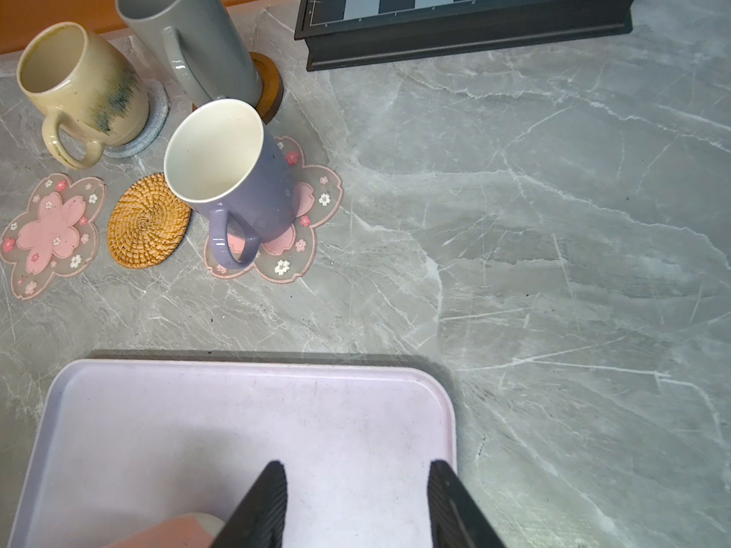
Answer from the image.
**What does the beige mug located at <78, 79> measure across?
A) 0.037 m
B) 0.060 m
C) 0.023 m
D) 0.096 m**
D)

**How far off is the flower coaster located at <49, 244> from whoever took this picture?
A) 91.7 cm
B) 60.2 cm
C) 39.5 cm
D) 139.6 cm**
C)

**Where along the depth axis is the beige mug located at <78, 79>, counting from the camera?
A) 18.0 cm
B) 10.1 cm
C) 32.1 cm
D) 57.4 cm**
C)

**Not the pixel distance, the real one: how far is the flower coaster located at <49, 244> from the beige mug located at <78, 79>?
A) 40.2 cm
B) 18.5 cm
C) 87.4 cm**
B)

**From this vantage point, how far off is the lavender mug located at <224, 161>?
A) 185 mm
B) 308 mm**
B)

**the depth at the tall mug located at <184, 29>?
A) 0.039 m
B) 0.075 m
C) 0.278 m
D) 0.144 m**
C)

